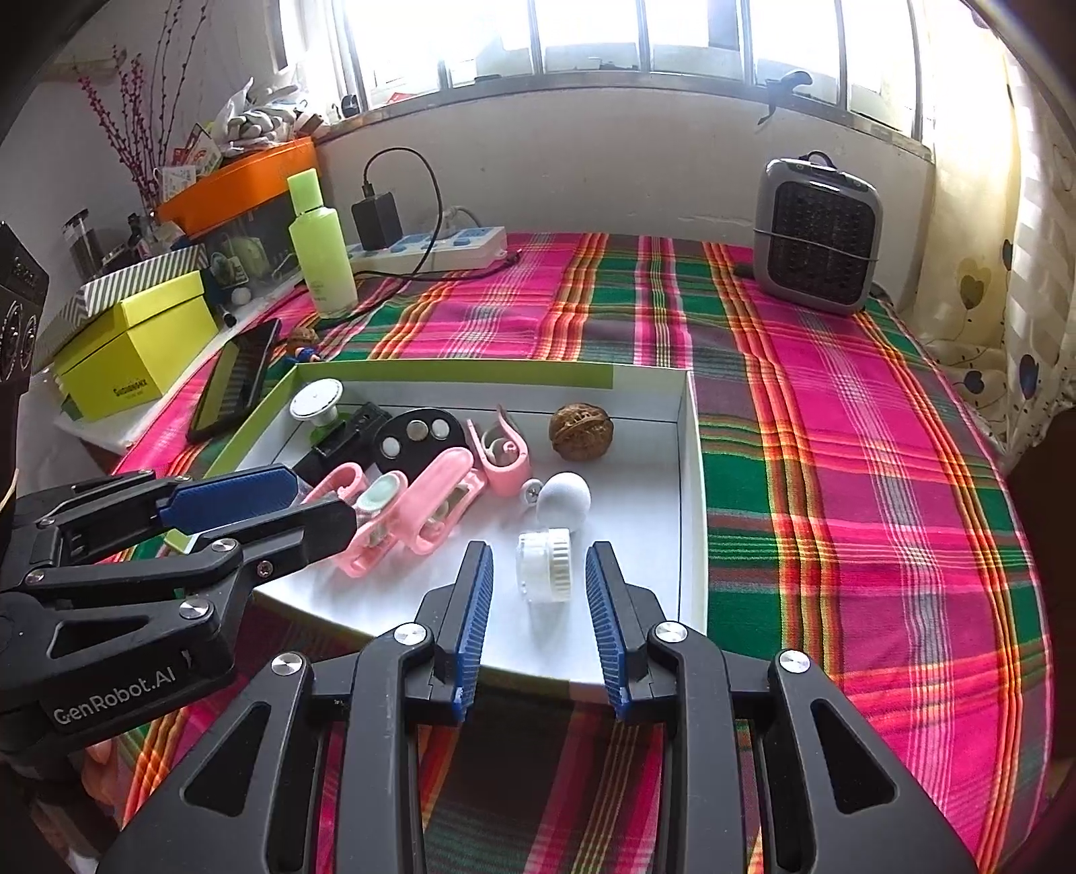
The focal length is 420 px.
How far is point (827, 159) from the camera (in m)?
0.238
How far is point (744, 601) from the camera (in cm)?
14.2
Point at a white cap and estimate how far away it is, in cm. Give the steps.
Location: (543, 553)
Opposite edges: (517, 567), (571, 564)
Apparent size = √((571 - 517)² + (567 - 564)²) = 54 px
True size ≈ 1.9 cm
Distance = focal length · true size / apparent size = 420 · 1.9 / 54 = 14.8 cm
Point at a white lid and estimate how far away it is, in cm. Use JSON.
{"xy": [319, 396], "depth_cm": 21.1}
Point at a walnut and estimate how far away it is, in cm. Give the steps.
Location: (580, 429)
Opposite edges: (549, 432), (612, 432)
Apparent size = 612 - 549 = 63 px
True size ≈ 3.0 cm
Distance = focal length · true size / apparent size = 420 · 3.0 / 63 = 20.0 cm
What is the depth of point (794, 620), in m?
0.131
